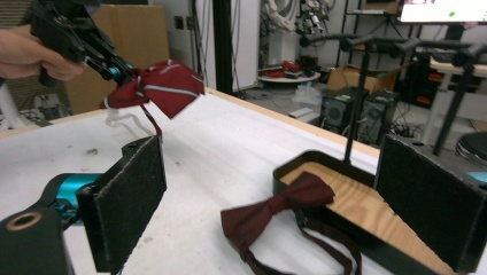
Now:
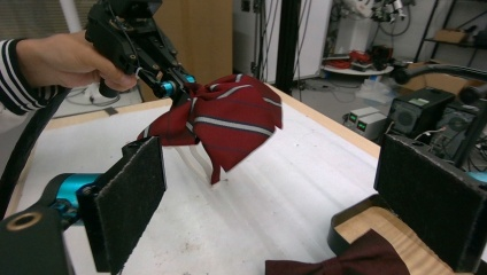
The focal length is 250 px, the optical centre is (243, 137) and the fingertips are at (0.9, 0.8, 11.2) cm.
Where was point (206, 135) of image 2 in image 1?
[153, 96]
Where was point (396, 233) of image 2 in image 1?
[325, 176]
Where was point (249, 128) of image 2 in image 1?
[182, 92]
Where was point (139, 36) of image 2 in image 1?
[81, 32]
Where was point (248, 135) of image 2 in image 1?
[182, 96]
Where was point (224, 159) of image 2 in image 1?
[168, 110]
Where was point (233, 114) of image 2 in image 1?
[170, 82]
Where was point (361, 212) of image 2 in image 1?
[297, 167]
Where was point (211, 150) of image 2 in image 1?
[159, 104]
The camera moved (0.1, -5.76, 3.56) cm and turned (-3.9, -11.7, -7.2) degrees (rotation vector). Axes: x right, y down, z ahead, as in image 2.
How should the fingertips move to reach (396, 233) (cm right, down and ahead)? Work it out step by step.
Same point in image 1: (325, 176)
Lens distortion: small
Without the rotation = (325, 176) rotated by (3.9, 11.7, 7.2) degrees = (380, 176)
Disparity in y = 176 - 233 = -57 px
Pixels from centre = 176 - 137 = 39 px
Depth = (focal length · move down - pixels from centre · move ahead) / disparity = (250 · (-5.76) - 39 · 3.56) / (-57) = (-1440 - 138.84) / (-57) = -1578.84 / (-57) = 27.7 cm
Right of the camera ≈ 17.2 cm
Down from the camera ≈ 10.8 cm
From the fingertips = (right, down, depth) - fingertips = (17.2, 10.8, 27.7) - (0.9, 0.8, 11.2) = (16.3, 10.0, 16.5) cm
Between the fingers? no
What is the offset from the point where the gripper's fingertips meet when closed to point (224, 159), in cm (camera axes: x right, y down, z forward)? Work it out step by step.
Same point in image 1: (168, 110)
Lens distortion: small
Without the rotation = (168, 110) rotated by (3.9, 11.7, 7.2) degrees = (225, 88)
Disparity in y = 88 - 159 = -71 px
Pixels from centre = 88 - 137 = -49 px
Depth = (focal length · move down - pixels from centre · move ahead) / disparity = (250 · (-5.76) - (-49) · 3.56) / (-71) = (-1440 - (-174.44)) / (-71) = -1265.56 / (-71) = 17.8 cm
Right of the camera = (x - centre x) · depth / focal length = (224 - 243) · 17.8 / 250 = -1.4 cm
Down from the camera = (y - centre y) · depth / focal length = (159 - 137) · 17.8 / 250 = 1.6 cm
From the fingertips = (right, down, depth) - fingertips = (-1.4, 1.6, 17.8) - (0.9, 0.8, 11.2) = (-2.3, 0.8, 6.6) cm
Between the fingers? no
